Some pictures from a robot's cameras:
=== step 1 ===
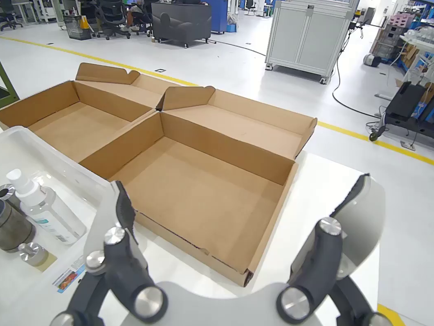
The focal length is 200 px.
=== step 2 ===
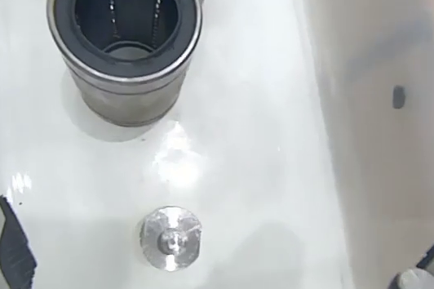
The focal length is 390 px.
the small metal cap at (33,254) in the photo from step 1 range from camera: 24cm
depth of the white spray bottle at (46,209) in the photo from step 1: 23cm
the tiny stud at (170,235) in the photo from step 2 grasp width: 3cm
